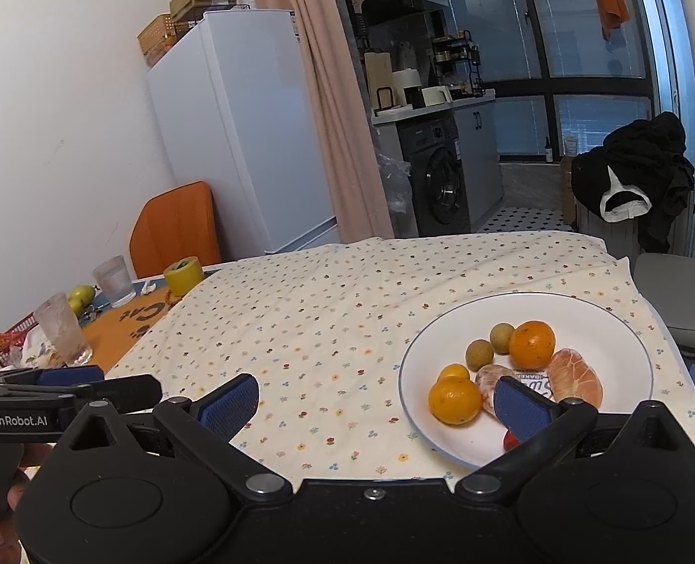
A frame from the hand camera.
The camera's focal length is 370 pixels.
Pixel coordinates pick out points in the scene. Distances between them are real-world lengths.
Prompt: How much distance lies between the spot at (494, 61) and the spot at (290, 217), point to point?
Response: 2.229 meters

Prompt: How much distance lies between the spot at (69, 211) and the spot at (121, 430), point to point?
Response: 1.482 meters

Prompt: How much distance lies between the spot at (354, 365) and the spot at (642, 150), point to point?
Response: 1.103 meters

